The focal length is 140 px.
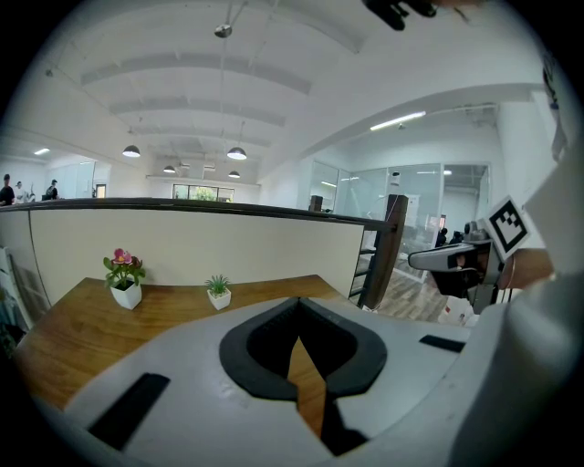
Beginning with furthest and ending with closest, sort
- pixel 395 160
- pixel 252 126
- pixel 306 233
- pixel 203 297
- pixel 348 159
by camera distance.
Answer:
pixel 348 159, pixel 252 126, pixel 395 160, pixel 306 233, pixel 203 297

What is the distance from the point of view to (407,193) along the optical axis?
232.2 centimetres

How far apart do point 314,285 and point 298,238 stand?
19.8cm

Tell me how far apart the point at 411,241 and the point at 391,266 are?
1.860 m

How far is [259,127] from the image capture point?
310.6 cm

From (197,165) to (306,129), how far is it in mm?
4153

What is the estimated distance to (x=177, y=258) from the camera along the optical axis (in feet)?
1.168

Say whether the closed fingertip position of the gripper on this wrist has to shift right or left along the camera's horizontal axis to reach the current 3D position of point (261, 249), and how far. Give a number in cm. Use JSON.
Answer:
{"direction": "left", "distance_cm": 12.6}

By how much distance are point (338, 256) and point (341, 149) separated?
12.350ft

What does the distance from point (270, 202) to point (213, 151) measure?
2957 mm

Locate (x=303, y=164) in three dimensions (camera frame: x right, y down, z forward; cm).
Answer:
(21.2, -156.6, 306.7)

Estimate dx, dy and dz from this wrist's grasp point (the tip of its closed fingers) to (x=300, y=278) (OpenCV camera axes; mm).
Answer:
(18, 149, 449)

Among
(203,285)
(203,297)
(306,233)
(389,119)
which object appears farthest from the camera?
(389,119)

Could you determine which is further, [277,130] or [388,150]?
[277,130]

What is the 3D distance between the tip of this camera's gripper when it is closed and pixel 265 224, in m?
0.382

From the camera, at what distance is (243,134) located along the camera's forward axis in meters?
3.418

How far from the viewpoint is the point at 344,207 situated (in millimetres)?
3827

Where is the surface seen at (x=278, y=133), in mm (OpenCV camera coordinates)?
(-444, -2751, 3405)

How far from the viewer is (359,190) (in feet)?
11.308

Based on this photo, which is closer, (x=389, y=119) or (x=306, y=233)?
(x=306, y=233)

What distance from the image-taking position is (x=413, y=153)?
202.9 cm

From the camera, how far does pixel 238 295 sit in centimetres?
39.8

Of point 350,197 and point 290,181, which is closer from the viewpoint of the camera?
point 290,181

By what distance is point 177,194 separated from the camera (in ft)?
12.752

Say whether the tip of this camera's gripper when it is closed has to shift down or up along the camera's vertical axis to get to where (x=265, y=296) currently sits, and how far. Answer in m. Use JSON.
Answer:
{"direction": "down", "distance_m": 0.161}

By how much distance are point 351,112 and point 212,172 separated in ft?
16.249

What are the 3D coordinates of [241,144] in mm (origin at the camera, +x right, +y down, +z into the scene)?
(-1712, -2782, 3850)
